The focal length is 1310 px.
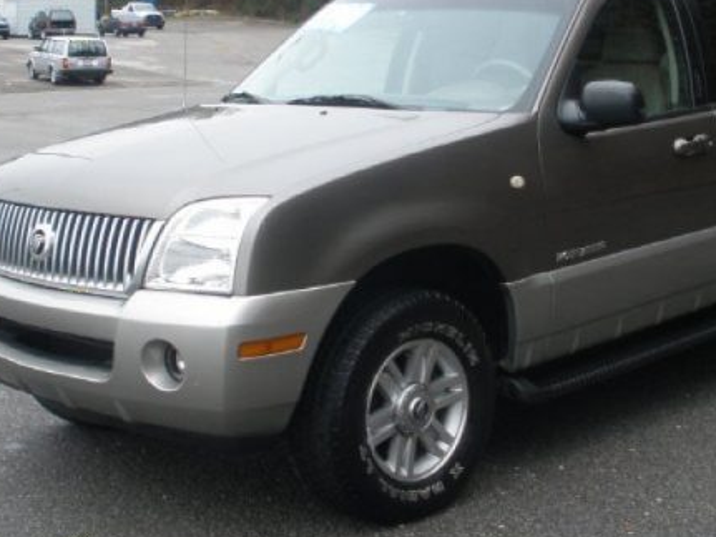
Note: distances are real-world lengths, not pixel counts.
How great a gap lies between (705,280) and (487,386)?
143cm

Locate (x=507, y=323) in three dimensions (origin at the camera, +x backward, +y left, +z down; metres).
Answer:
(-4.79, -0.55, 0.20)

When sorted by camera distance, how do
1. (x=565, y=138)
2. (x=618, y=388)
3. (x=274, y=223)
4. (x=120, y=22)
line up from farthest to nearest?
(x=120, y=22), (x=618, y=388), (x=565, y=138), (x=274, y=223)

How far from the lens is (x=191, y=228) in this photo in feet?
13.4

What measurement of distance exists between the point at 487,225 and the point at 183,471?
149 centimetres

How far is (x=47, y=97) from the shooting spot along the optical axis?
34556mm

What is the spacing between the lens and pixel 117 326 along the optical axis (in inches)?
162

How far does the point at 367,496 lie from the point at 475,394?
23.0 inches

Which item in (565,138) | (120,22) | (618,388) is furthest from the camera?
(120,22)

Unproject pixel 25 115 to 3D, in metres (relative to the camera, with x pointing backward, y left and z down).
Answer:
(-26.67, 6.73, -3.10)

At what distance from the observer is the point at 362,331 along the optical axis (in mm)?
4251

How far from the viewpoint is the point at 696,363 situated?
6376 mm

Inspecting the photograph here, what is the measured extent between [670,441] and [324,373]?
1713 millimetres

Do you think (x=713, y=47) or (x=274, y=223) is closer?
(x=274, y=223)

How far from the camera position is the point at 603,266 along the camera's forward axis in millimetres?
5043

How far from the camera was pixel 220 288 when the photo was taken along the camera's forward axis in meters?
4.02

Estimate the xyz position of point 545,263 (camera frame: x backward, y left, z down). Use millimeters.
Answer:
(-4824, -693, -18)

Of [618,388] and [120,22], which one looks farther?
[120,22]

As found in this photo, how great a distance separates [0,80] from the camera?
138 feet

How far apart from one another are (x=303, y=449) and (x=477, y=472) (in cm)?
95

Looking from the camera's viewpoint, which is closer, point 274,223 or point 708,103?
point 274,223

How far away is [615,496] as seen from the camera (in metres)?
4.66

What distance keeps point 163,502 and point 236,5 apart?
58.7m
